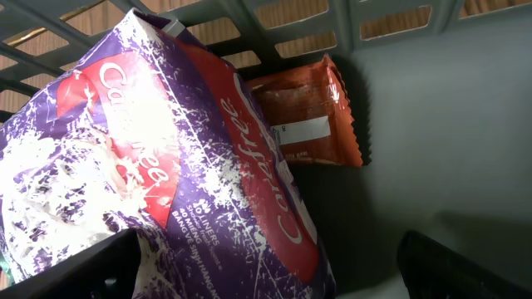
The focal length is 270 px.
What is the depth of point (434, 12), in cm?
10.0
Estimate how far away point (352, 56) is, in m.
0.129
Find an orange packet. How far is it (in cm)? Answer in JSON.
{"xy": [300, 95], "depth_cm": 12.3}
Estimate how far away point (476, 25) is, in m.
0.108
